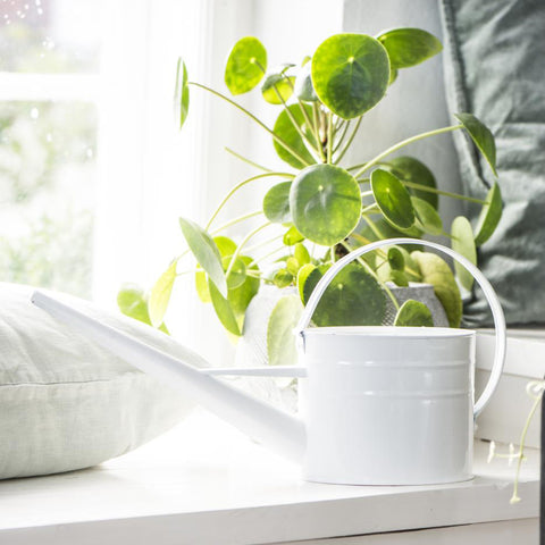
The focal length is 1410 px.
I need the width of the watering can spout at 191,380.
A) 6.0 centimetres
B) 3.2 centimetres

B)

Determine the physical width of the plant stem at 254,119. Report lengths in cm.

0.4 centimetres.

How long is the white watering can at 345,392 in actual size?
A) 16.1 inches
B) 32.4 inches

A)

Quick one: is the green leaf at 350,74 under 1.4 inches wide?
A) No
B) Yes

A)

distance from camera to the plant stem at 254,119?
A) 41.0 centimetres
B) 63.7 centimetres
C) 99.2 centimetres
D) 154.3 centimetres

D)

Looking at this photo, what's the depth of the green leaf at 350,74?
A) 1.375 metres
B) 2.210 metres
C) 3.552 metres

A)

